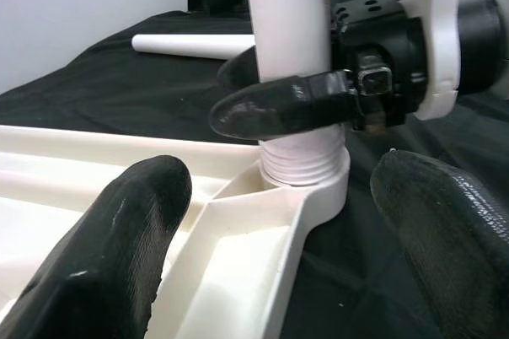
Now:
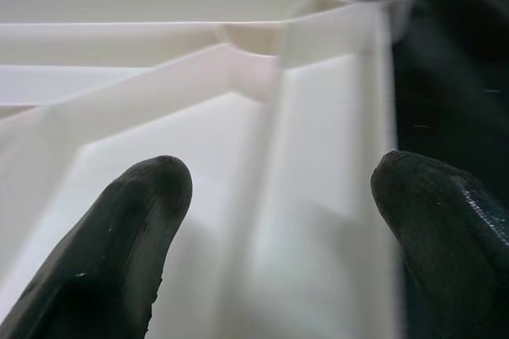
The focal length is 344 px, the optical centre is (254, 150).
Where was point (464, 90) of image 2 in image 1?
[393, 268]
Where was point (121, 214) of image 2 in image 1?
on the gripper
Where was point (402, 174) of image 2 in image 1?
on the gripper
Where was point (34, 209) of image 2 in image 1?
out of view
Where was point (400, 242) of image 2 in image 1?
on the gripper
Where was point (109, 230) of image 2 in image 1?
on the gripper
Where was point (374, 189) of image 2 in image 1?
on the gripper
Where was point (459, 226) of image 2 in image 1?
on the gripper
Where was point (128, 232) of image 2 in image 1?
on the gripper
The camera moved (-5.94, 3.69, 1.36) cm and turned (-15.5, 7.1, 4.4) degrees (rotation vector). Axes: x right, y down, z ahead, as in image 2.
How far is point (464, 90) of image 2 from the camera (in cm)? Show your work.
In image 1: (393, 268)
Lens distortion: small
Without the rotation = (393, 268) rotated by (15.5, -7.1, -4.4) degrees = (344, 160)
Disparity in x = 344 - 464 = -120 px
Pixels from centre = 344 - 254 = 90 px
Depth = (focal length * move right - pixels from centre * move ahead) / disparity = (344 * (-5.94) - 90 * 1.36) / (-120) = (-2043.36 - 122.4) / (-120) = -2165.76 / (-120) = 18.0 cm
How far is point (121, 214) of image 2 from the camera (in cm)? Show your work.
In image 1: it moves with the camera, so can't triangulate
Depth ~ 6.6 cm
